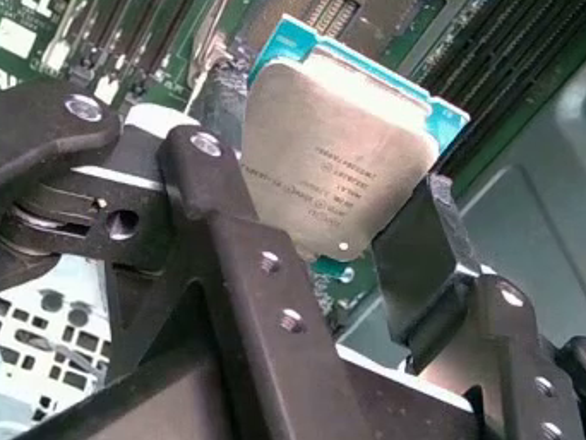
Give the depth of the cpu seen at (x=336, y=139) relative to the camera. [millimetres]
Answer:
About 141 millimetres
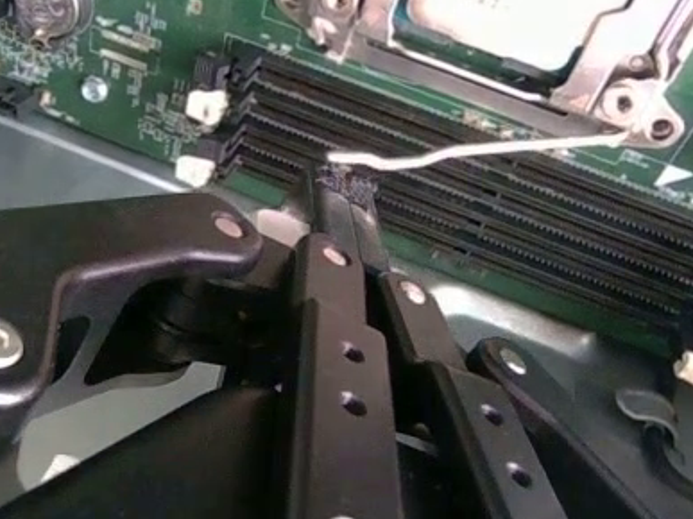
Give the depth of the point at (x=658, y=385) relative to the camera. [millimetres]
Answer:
About 208 millimetres
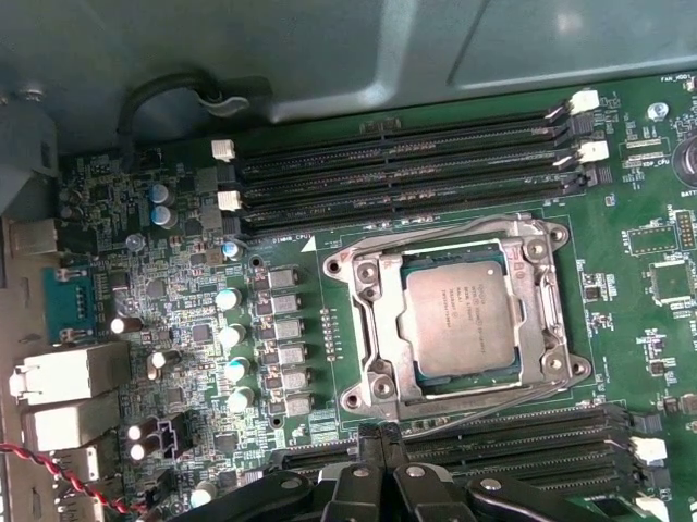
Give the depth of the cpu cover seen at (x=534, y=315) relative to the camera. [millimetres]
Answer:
About 171 millimetres
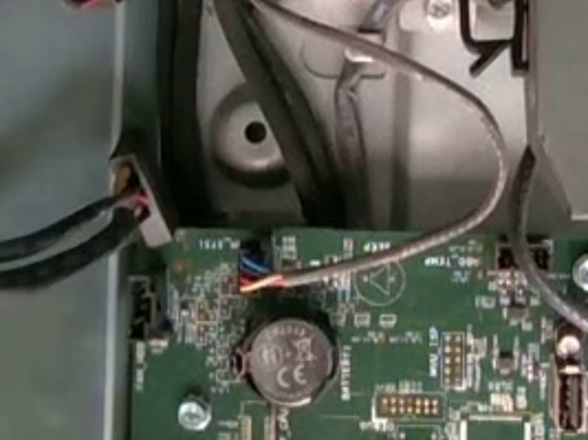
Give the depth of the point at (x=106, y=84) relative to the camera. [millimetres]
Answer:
About 210 millimetres
